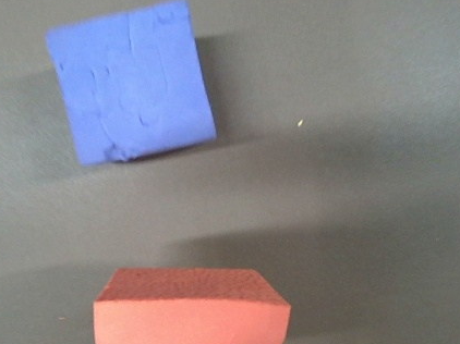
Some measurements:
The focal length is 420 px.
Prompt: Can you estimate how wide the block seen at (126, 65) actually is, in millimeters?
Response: 60

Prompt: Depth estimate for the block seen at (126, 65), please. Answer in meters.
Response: 0.181

